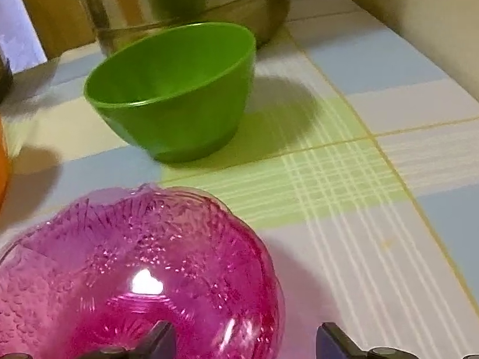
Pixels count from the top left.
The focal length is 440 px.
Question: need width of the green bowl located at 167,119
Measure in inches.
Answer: Approx. 4.8 inches.

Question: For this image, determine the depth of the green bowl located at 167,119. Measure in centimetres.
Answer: Approx. 30.7 centimetres.

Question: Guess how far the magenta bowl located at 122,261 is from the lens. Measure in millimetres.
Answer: Approx. 267 millimetres.

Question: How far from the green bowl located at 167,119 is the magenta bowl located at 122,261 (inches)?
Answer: Approx. 4.3 inches.

